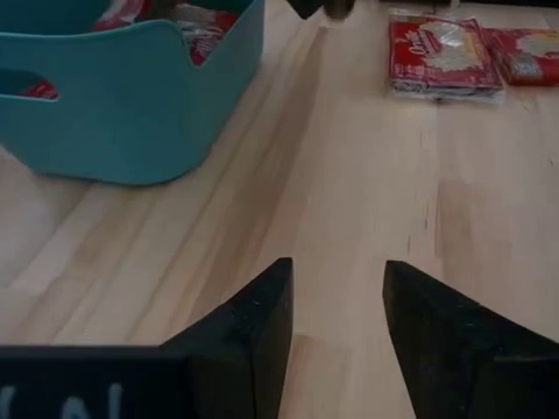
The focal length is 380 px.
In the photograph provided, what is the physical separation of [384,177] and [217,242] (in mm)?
132

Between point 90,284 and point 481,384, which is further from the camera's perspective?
point 90,284

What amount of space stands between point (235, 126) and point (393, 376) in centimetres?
23.9

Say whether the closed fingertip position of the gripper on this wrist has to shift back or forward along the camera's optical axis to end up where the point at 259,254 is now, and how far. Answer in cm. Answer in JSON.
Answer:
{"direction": "forward", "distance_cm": 13.3}

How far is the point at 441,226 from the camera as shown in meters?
0.246

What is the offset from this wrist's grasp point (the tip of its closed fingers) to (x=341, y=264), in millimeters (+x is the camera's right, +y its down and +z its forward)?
(20, 14, 123)

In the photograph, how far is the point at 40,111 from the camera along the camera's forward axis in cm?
23.6

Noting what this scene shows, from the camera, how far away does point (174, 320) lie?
0.706ft

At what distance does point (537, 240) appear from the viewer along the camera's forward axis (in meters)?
0.232

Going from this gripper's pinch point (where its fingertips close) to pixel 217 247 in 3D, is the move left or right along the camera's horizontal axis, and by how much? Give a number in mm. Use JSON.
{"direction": "left", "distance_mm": 59}

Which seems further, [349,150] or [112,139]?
[349,150]

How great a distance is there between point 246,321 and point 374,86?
1.134ft

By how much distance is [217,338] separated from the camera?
0.207 ft

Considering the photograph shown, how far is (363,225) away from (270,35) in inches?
12.16

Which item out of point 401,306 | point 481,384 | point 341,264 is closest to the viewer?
point 481,384

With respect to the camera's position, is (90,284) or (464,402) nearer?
(464,402)

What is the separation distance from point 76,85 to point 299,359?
0.190 m

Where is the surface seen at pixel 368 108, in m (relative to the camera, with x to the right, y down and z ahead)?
(0.083, -0.093, 0.343)

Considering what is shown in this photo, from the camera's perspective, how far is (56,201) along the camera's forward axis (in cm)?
28.5

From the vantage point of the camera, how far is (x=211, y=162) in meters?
0.305

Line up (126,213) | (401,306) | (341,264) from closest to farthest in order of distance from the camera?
1. (401,306)
2. (341,264)
3. (126,213)

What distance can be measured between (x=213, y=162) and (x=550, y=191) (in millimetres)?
256

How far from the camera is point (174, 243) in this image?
25.2 cm

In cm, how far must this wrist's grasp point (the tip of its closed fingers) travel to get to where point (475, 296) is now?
14.3

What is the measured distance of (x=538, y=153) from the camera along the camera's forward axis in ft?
0.944

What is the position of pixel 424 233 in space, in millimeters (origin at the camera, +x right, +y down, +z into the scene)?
(96, 16, 243)

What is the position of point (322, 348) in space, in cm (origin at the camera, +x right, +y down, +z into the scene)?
(2.3, 7.4, 19.7)
